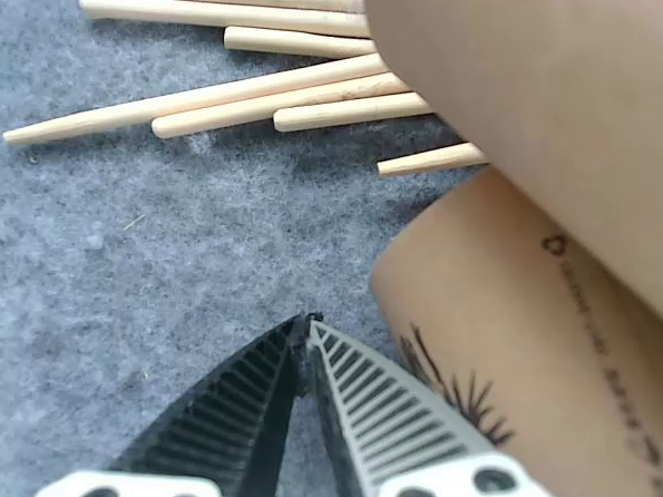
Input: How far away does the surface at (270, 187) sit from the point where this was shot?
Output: 13.5 centimeters
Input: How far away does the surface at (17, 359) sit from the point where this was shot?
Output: 13.3 centimeters
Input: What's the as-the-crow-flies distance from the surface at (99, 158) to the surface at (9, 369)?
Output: 6.0 centimeters
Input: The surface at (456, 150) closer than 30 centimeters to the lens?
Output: Yes
